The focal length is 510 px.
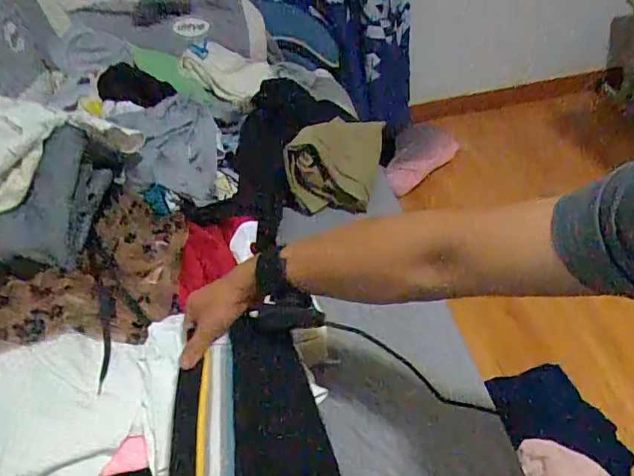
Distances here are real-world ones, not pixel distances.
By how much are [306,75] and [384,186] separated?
0.542 meters

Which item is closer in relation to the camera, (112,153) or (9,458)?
(9,458)

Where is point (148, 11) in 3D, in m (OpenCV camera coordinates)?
(-0.404, -0.542, 1.244)

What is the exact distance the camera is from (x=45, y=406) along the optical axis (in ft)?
2.085

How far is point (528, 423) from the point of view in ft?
2.958

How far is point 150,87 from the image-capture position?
96.6cm

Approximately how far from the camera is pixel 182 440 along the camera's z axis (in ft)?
1.842

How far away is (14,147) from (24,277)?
0.573 ft

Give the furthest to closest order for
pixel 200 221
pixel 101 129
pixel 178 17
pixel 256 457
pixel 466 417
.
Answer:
1. pixel 178 17
2. pixel 200 221
3. pixel 101 129
4. pixel 466 417
5. pixel 256 457

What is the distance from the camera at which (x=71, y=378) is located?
658mm

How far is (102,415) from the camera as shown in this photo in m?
0.648

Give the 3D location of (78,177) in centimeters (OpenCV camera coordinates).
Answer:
(-34.6, -8.8, 75.6)

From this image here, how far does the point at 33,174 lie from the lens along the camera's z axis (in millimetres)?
719

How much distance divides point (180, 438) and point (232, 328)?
5.06 inches

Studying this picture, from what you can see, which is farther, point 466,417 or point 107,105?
point 107,105

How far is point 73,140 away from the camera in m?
0.741

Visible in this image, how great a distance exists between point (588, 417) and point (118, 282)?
2.722 feet

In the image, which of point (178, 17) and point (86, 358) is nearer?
point (86, 358)

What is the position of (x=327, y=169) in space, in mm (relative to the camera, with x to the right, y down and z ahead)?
(20, -123, 918)

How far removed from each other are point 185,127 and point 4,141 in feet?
0.946

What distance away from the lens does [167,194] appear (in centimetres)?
85.6

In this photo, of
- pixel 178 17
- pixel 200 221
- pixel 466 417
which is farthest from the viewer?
pixel 178 17

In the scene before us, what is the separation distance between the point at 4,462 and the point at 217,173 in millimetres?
537
